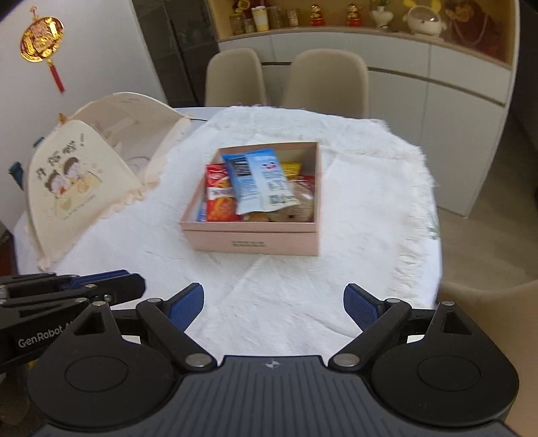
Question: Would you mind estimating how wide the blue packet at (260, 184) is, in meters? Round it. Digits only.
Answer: 0.08

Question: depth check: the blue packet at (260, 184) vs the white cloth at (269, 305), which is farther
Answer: blue packet

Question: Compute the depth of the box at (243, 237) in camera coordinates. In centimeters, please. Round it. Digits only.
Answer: 35

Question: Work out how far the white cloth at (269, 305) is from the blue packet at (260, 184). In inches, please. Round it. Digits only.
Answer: 7

